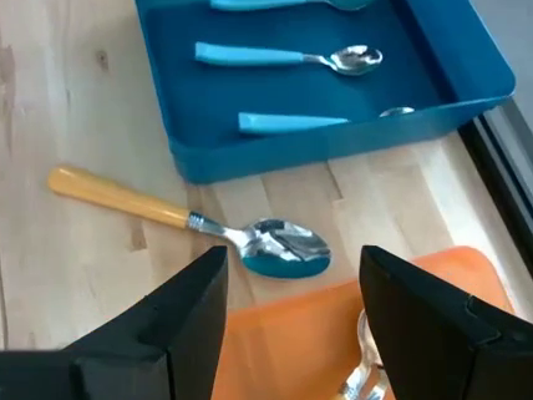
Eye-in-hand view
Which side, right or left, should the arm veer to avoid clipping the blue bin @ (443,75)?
Left.

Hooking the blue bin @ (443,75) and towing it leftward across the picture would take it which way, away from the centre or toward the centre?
Toward the centre.

